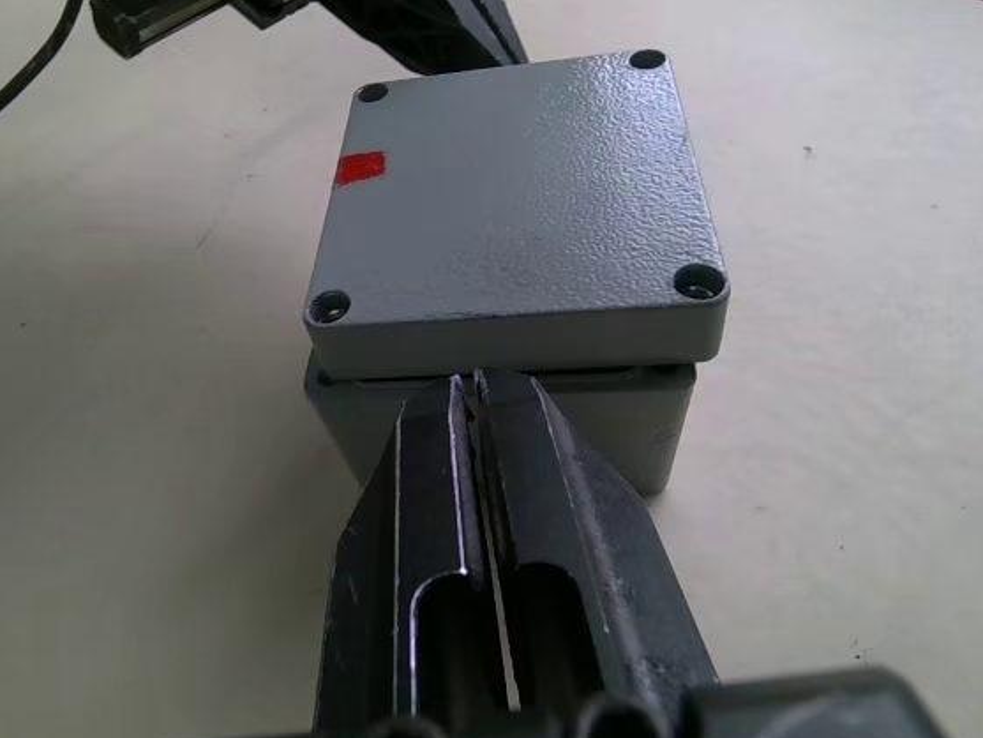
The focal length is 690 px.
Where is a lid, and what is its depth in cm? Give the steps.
Pixel: (519, 207)
Edges: (325, 224), (706, 205)
Apparent size = √((706 − 325)² + (224 − 205)²) = 381 px
Physical size ≈ 6.6 cm
Depth = focal length × physical size ÷ apparent size = 690 × 6.6 ÷ 381 = 12.0 cm
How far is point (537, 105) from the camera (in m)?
0.138
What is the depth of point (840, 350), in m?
0.176
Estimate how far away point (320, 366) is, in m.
0.128
